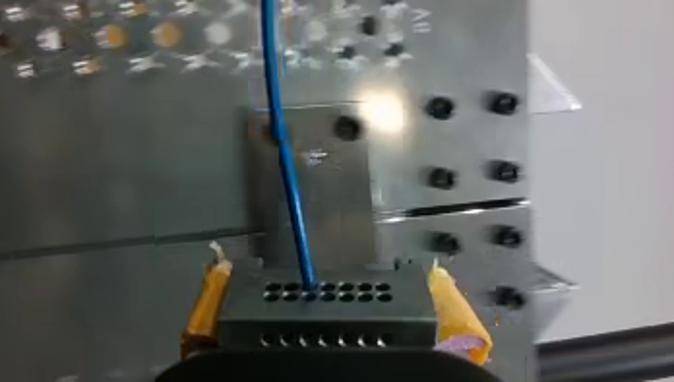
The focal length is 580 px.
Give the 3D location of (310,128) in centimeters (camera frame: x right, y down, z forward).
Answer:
(-1.1, -2.5, 23.6)

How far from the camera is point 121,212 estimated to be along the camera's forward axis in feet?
0.750

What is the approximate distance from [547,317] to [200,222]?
182mm

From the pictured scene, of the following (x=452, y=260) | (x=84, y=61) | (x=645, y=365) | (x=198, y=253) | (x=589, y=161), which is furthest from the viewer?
(x=645, y=365)

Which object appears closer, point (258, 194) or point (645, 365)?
point (258, 194)

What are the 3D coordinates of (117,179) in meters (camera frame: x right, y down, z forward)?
(-0.086, -0.005, 0.226)

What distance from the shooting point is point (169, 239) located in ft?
0.770

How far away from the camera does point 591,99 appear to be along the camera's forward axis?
30.4 cm

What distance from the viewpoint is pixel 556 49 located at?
0.961ft

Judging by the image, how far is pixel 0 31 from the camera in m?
0.208

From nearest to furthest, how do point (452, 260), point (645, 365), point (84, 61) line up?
point (84, 61) < point (452, 260) < point (645, 365)

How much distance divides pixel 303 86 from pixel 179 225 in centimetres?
7.6

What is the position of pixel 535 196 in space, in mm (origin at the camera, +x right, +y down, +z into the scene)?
(105, 3, 312)

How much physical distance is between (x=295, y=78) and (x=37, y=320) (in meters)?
0.141

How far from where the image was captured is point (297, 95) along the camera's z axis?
0.776ft

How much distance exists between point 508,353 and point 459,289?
0.042 m

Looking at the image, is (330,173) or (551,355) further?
(551,355)

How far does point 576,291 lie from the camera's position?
0.331 m

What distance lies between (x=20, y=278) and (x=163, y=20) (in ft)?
0.375

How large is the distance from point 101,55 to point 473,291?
0.612 ft

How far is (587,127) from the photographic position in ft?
1.007

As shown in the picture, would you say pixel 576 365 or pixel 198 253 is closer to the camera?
pixel 198 253

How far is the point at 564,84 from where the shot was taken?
0.980 feet
